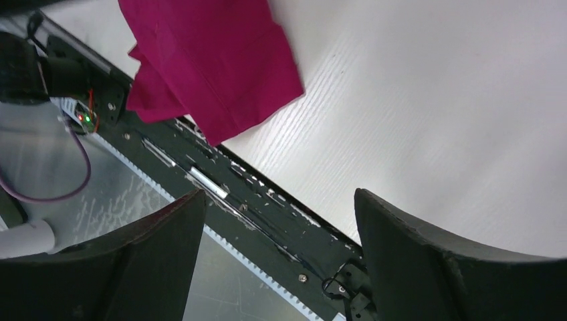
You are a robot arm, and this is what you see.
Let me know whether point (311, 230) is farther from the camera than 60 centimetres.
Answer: No
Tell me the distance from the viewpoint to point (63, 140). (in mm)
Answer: 544 millimetres
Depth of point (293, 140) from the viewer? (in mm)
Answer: 361 millimetres
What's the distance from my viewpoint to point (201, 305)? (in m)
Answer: 0.474 metres
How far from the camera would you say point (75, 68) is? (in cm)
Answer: 44.7 centimetres
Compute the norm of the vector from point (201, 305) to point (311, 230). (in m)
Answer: 0.248 metres
